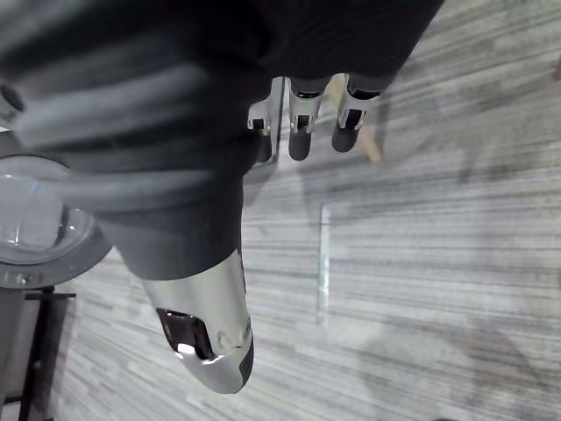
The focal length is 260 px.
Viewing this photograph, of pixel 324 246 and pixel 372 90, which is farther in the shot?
pixel 324 246

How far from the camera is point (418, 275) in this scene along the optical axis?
56.0 centimetres

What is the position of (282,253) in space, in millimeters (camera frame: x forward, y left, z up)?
(789, -28, -99)

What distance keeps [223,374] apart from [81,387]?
1.99 m

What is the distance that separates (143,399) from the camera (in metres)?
1.10

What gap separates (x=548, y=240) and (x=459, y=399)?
1.055ft

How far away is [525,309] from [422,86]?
0.50 meters

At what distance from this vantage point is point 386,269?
603mm

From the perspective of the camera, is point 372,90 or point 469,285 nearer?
point 372,90

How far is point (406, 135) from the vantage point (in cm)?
61.8

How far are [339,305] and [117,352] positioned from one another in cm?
121.8

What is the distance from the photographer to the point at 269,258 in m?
0.81

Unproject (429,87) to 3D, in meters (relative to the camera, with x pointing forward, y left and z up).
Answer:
(0.603, -0.357, 0.304)

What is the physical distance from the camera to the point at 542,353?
42.4 centimetres

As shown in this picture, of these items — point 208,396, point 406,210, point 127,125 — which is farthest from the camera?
point 208,396

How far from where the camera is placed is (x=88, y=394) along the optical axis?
4.673ft

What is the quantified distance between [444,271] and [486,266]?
0.225ft

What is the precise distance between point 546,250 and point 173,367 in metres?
1.14

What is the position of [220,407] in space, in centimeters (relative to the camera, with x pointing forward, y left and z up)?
(83.6, 16.7, -58.9)

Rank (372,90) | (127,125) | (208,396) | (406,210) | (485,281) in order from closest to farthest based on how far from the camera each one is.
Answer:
(127,125), (372,90), (485,281), (406,210), (208,396)

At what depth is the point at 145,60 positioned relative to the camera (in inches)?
1.39

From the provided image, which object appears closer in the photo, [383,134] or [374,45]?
[374,45]

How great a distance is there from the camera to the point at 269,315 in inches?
30.81
